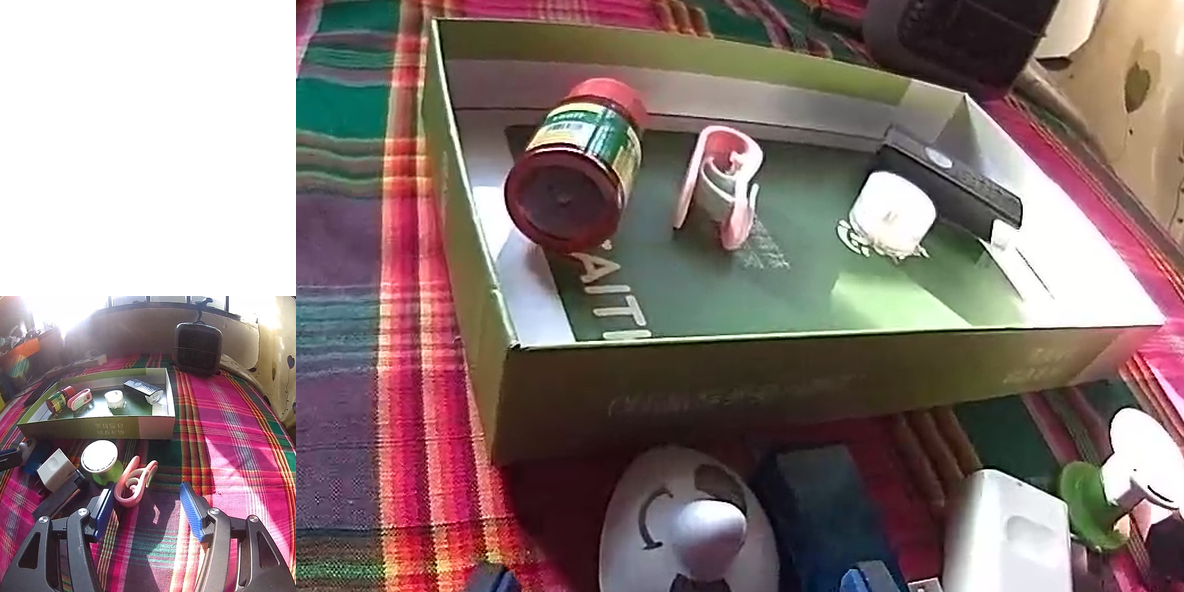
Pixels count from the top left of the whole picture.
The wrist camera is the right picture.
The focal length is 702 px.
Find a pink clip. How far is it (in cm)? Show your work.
Pixel: (720, 173)
Opposite edges: (685, 177), (755, 194)
Size in the image = sqrt((755 - 685)^2 + (194 - 177)^2) = 72 px
Physical size: about 2.2 cm
Distance from the camera = focal length * physical size / size in the image = 702 * 2.2 / 72 = 21.5 cm
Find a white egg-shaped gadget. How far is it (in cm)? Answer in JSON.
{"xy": [688, 574], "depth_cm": 11.9}
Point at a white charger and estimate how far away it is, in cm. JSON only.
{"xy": [1009, 562], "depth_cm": 14.2}
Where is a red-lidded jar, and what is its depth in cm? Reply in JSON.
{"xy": [578, 165], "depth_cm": 16.3}
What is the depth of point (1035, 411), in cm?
21.1
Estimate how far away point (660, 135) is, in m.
0.238
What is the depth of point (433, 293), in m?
0.166
